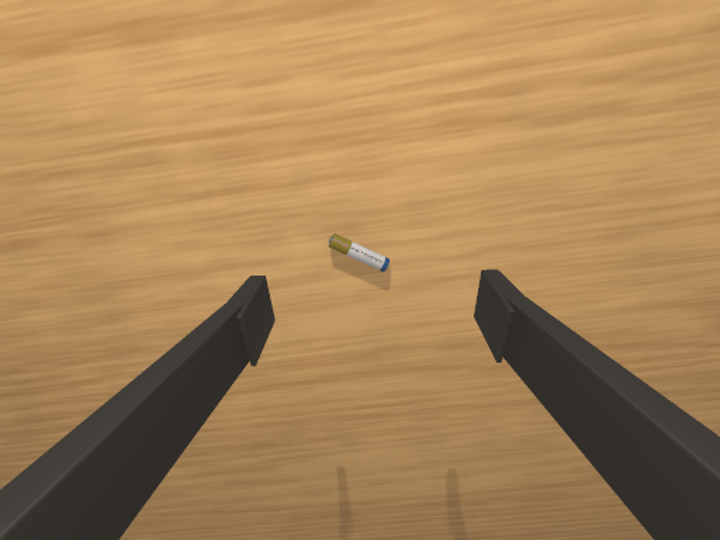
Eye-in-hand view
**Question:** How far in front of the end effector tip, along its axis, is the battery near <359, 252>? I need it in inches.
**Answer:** Approx. 3.6 inches.

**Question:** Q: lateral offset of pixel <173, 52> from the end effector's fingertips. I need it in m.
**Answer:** It comes to 0.109 meters to the left.

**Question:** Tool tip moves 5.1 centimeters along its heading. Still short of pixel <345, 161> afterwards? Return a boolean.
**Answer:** True

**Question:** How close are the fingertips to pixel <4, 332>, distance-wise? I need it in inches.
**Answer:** Approximately 13.0 inches.

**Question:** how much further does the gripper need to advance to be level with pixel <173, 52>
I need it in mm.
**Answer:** About 100 millimeters.

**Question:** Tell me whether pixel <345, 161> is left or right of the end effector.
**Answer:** My answer: left.

